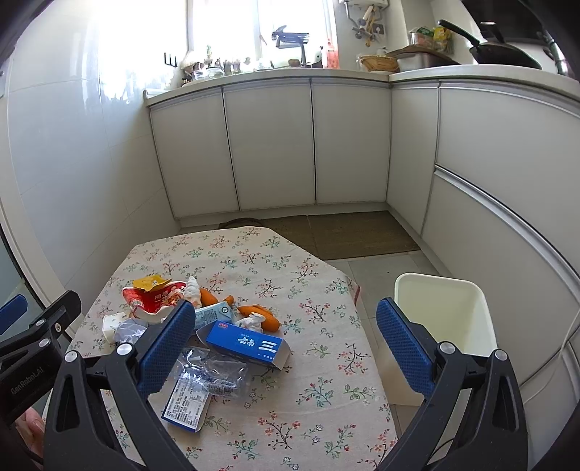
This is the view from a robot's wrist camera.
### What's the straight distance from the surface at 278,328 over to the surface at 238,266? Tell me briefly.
That's roughly 18.8 cm.

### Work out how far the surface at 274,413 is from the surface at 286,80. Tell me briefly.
It's about 109.7 cm.

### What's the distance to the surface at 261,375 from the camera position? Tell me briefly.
Roughly 27.8 cm.

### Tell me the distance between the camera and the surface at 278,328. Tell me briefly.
Maybe 35.0 cm.

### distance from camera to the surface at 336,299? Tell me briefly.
It's 39.3 cm away.

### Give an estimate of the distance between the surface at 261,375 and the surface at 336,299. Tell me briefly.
I get 19.2 cm.

